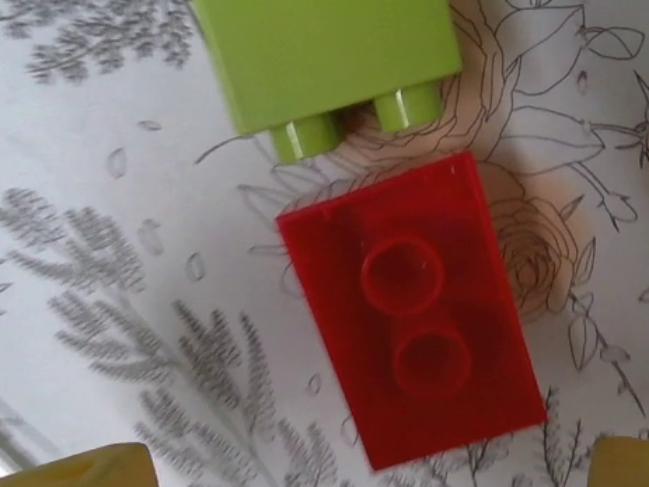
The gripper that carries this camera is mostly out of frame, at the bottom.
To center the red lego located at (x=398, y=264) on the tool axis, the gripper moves 0.4 cm right and 3.2 cm up.
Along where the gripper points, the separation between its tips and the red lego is 1.3 cm.
